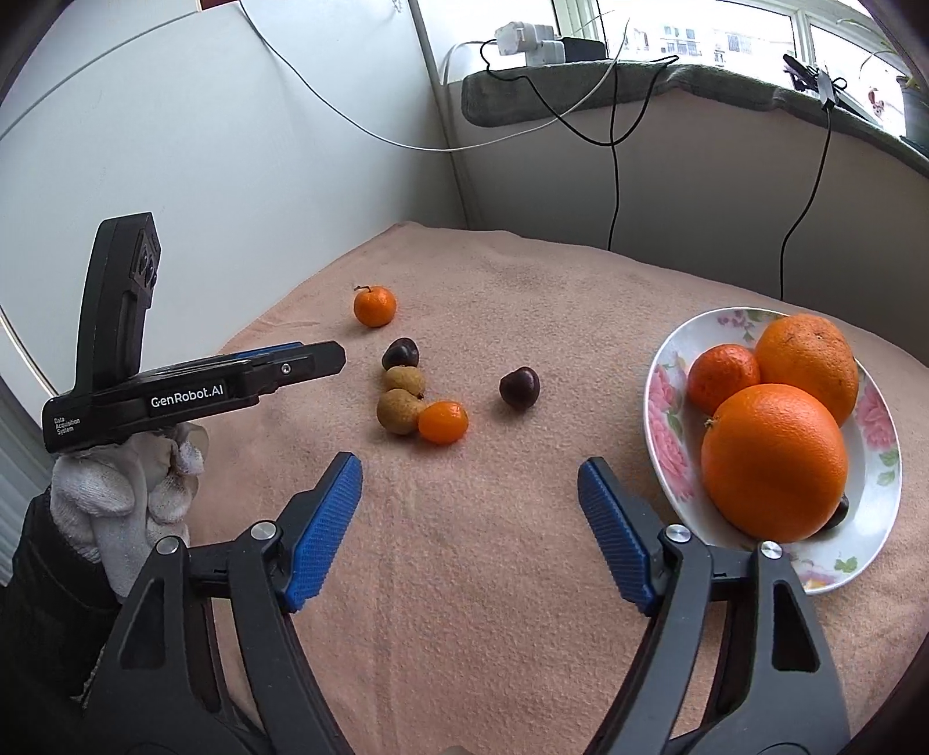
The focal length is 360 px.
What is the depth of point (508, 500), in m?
0.167
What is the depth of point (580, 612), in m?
0.117
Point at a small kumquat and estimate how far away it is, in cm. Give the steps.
Location: (443, 422)
Edges: (417, 423), (468, 423)
Size in pixels = 468 − 417 = 51 px
Real size ≈ 2.9 cm
Distance = focal length × real size ÷ size in pixels = 360 × 2.9 ÷ 51 = 20.5 cm
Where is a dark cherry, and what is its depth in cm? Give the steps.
Location: (401, 353)
Edges: (382, 355), (418, 350)
Size in pixels = √((418 − 382)² + (355 − 350)²) = 36 px
Real size ≈ 2.5 cm
Distance = focal length × real size ÷ size in pixels = 360 × 2.5 ÷ 36 = 25.0 cm
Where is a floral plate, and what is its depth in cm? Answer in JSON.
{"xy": [662, 419], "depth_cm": 15.0}
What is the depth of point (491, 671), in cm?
10.6
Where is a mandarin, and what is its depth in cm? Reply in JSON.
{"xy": [723, 378], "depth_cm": 13.6}
